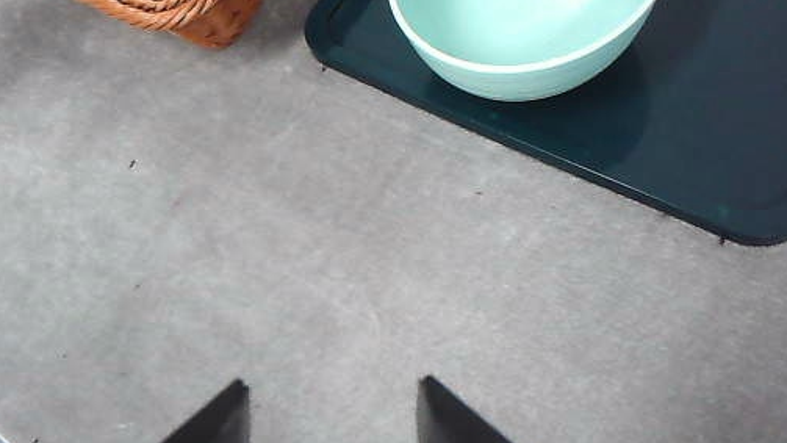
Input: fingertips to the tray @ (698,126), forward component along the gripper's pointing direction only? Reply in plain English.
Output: The forward offset of the tray @ (698,126) from the gripper's fingertips along the approach axis is 0.208 m.
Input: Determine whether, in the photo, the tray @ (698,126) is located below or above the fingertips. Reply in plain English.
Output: In the photo, the tray @ (698,126) is above the fingertips.
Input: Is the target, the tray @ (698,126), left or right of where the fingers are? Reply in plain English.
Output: To reach the tray @ (698,126), the hand has to go right.
